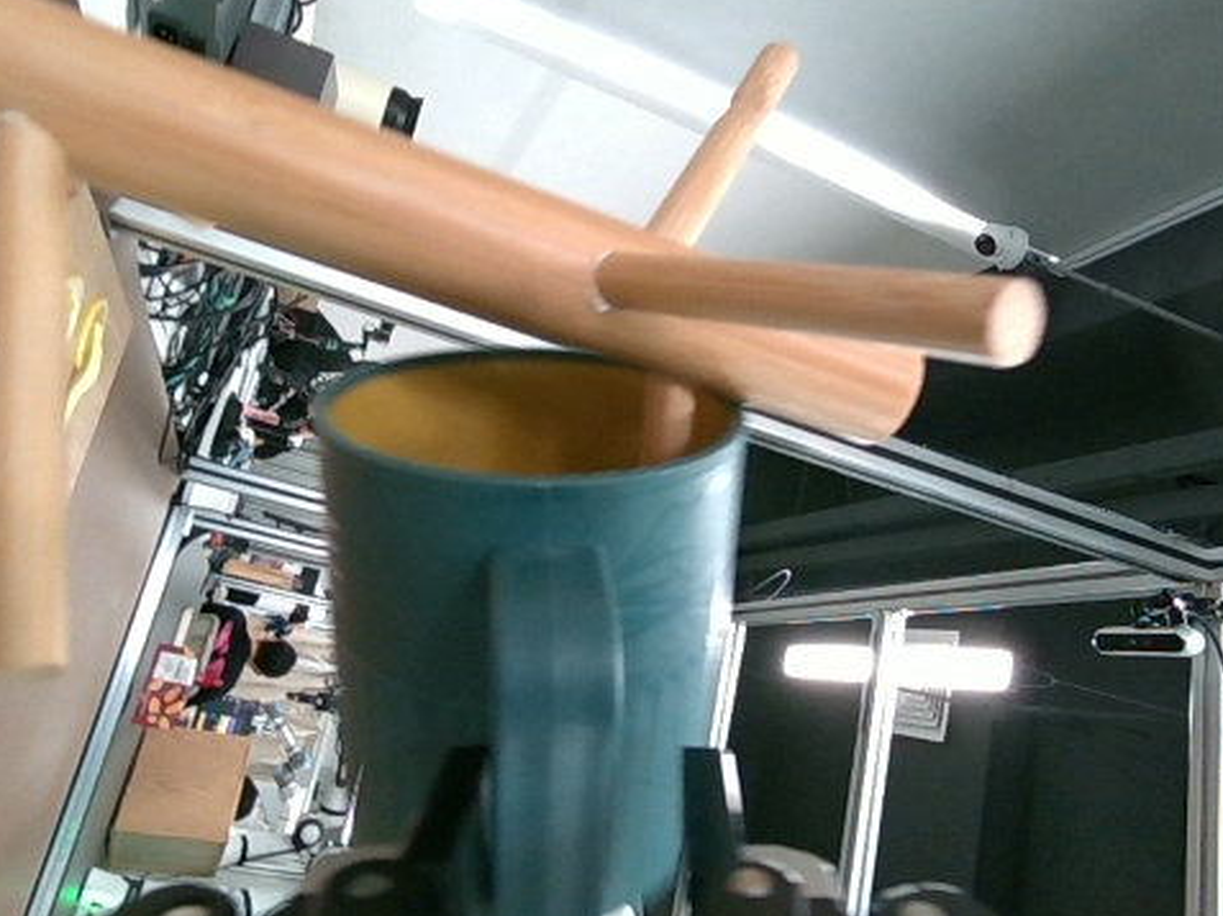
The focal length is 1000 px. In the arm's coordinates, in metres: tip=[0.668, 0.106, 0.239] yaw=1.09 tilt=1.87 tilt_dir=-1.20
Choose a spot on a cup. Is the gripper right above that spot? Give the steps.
Cup: pixel (532, 581)
Spot straight below the gripper: (402, 772)
Error right in the image ≈ 0.044 m
Error up in the image ≈ -0.011 m, ignoring height (the point only appears above the landing spot because of the viewpoint)
Image right, in the arm's axes = (cos(yaw), sin(yaw)) = (cos(1.09), sin(1.09)) = (0.462, 0.887)
Image up, in the arm's axes = (-sin(yaw), cos(yaw)) = (-0.887, 0.462)
Move = error right × image right + error up × image up = 0.044 × (0.462, 0.887) + (-0.011) × (-0.887, 0.462) = (0.030, 0.034) m
New position = tip + move = (0.668, 0.106) + (0.030, 0.034) = (0.698, 0.140) m
Distance to move = √(0.030² + 0.034²) = 0.045 m
Lined up (within 0.02 m)? 0.045 ≥ 0.02, so no
